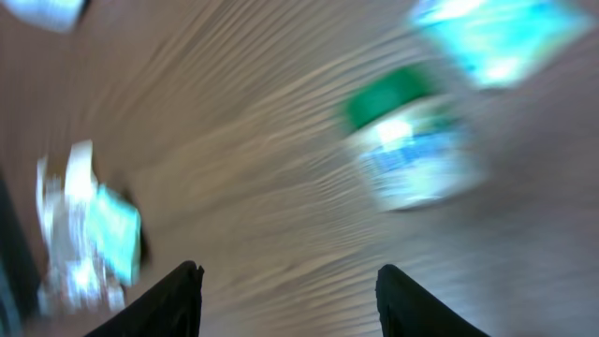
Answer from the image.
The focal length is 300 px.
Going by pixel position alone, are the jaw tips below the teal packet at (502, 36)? Yes.
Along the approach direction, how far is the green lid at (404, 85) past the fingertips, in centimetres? It's 17.1 centimetres.
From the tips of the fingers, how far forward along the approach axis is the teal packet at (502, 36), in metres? Still 0.153 metres.
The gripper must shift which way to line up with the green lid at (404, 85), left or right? That's right.
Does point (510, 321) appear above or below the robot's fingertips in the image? Point (510, 321) appears below the robot's fingertips in the image.
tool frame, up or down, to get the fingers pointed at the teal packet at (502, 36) Move up.
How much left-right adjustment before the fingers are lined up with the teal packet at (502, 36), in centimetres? Looks like 13.9 centimetres to the right.
